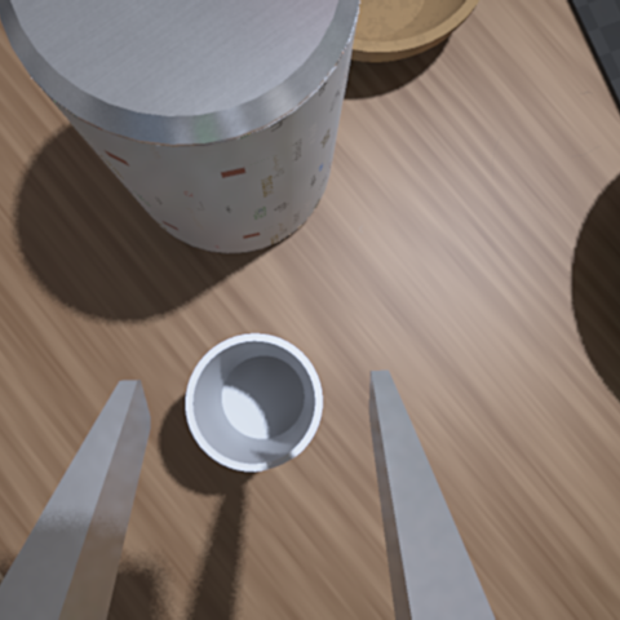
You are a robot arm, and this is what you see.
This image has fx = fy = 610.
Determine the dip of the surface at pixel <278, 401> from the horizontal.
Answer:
0 degrees
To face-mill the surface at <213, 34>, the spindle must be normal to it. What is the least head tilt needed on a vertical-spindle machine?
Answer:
0 degrees
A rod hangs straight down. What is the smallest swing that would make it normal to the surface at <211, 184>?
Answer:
90 degrees
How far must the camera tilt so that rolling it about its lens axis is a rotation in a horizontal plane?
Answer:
7 degrees
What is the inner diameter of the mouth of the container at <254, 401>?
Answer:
0.033 metres
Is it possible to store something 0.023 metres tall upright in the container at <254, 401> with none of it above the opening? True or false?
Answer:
true
